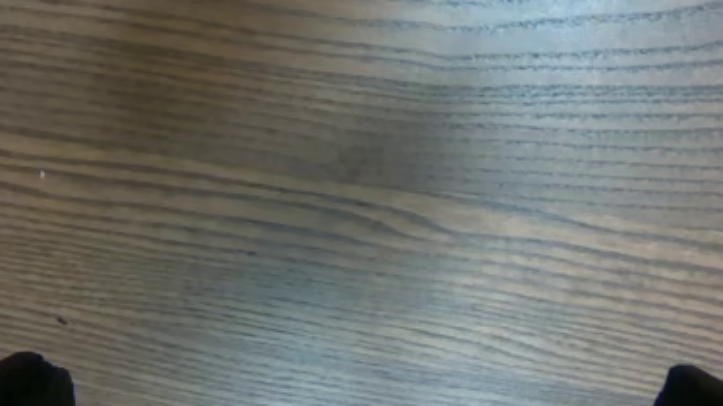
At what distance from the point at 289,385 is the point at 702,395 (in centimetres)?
19.8

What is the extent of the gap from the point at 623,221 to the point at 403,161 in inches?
3.38

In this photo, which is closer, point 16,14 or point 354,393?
point 16,14

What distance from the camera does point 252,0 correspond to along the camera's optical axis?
0.217 meters

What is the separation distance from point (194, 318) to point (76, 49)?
112 mm

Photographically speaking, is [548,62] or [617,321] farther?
[617,321]

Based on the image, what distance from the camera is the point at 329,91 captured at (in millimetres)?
225

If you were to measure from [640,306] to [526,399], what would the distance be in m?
0.059

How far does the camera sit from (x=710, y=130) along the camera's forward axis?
0.225 metres

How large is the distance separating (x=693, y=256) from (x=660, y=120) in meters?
0.055

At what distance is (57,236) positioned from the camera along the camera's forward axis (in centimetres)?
24.6

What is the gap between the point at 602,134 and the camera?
0.227 m

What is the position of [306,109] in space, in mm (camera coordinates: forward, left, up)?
(228, 20, 34)

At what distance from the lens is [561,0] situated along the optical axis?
8.40 inches

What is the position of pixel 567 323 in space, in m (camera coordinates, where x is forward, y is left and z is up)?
(0.250, -0.081, -0.047)

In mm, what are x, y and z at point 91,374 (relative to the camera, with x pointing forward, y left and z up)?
(264, 112, -71)

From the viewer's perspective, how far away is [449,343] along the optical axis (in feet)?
0.834

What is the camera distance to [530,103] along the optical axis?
0.736 feet

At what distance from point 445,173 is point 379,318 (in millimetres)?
64

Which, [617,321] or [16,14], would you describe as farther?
[617,321]

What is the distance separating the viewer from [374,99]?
0.226m
